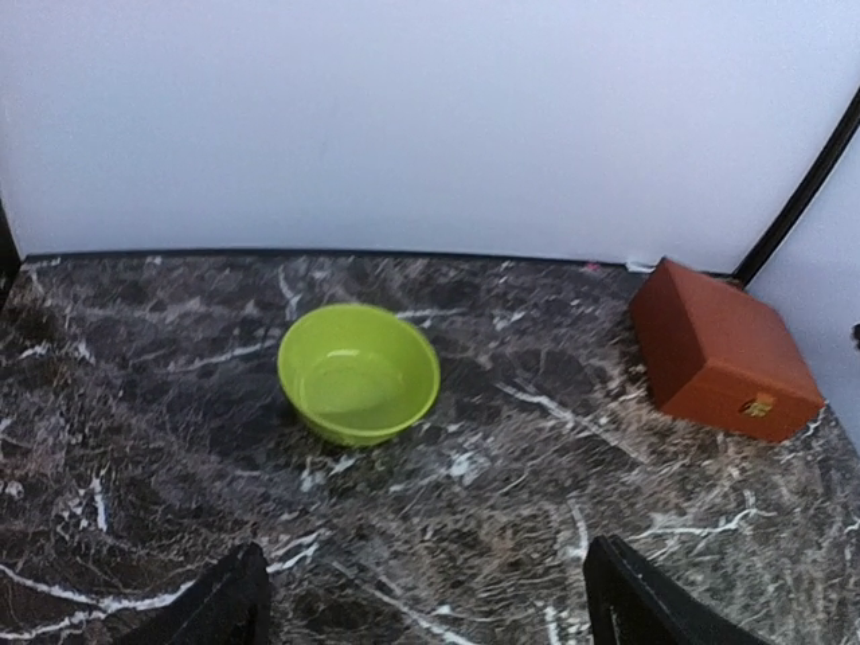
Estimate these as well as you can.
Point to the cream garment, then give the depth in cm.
I can't spot any cream garment.

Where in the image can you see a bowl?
column 358, row 372

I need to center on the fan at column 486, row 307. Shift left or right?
This photo doesn't show any fan.

